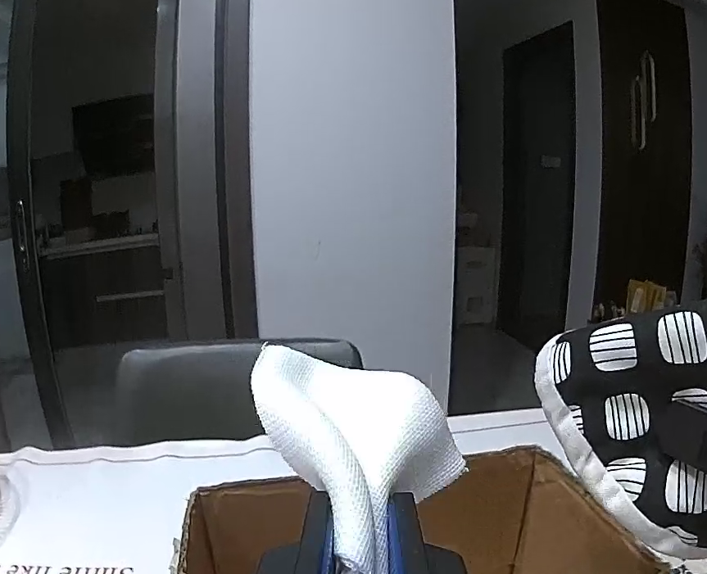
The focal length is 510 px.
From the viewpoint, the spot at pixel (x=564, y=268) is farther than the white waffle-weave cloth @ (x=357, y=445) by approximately 2.7 meters.
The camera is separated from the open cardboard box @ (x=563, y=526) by 0.3 meters.
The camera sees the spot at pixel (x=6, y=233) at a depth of 1.4 meters.
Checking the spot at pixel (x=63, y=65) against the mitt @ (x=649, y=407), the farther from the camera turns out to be the spot at pixel (x=63, y=65).
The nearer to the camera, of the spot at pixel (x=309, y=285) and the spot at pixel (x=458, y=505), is the spot at pixel (x=458, y=505).
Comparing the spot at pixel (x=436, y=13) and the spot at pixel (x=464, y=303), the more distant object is the spot at pixel (x=464, y=303).
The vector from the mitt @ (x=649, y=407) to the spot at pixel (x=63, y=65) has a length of 3.9 meters.
